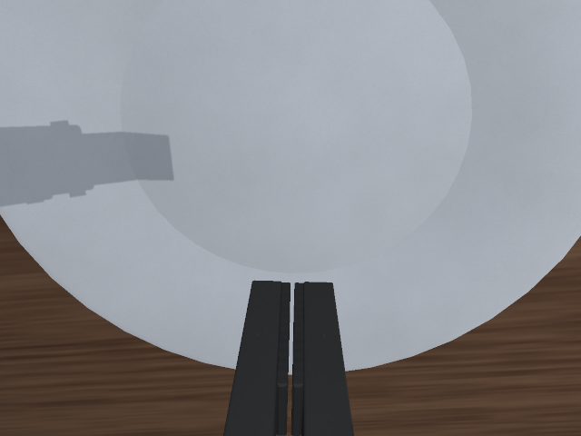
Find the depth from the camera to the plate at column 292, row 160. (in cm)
19.6 cm
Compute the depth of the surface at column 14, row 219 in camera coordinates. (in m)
0.192 m
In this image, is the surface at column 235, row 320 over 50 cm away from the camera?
Nope
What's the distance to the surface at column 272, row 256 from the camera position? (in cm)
22.3 cm
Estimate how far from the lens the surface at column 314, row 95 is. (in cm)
18.1 cm
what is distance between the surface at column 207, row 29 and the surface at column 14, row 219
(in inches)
4.1 in
